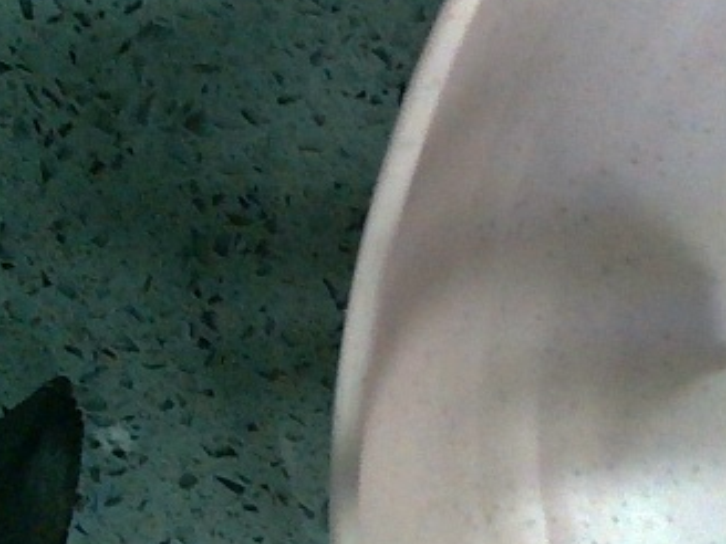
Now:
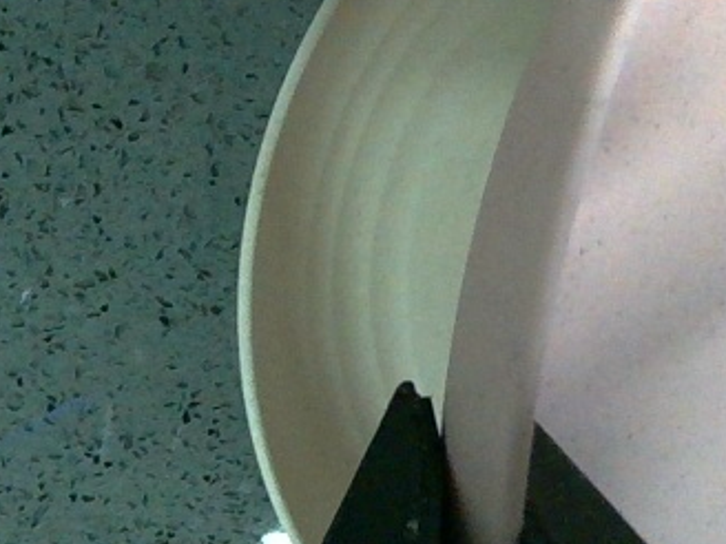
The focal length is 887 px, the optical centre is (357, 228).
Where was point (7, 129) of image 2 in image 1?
out of view
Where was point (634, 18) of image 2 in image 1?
moved
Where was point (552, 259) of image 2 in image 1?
moved
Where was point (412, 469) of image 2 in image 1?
on the gripper
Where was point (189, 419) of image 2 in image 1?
out of view
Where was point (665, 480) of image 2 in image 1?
out of view
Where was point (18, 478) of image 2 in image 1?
out of view
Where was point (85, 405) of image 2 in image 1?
out of view
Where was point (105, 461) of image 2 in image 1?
out of view
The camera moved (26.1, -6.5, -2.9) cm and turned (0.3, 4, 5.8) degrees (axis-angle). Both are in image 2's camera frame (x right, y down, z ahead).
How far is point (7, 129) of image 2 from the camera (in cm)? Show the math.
Match in image 1: out of view, so can't triangulate
Estimated depth ~ 17.5 cm
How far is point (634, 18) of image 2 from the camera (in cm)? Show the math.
Match in image 1: it moved, so can't triangulate
Estimated depth ~ 7.4 cm
